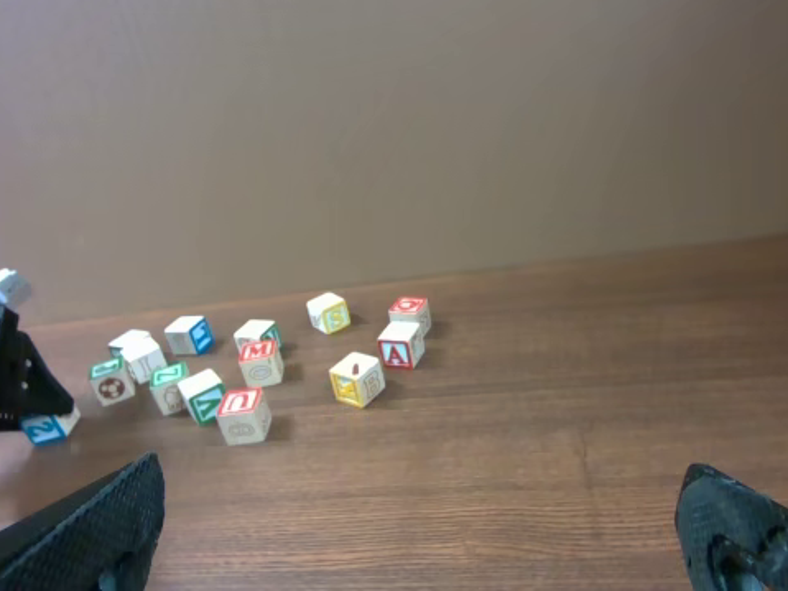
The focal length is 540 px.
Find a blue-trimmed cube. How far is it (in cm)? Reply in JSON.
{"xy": [193, 335], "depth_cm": 54.0}
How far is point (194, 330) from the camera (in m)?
0.542
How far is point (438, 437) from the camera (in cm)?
37.9
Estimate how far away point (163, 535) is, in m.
0.334
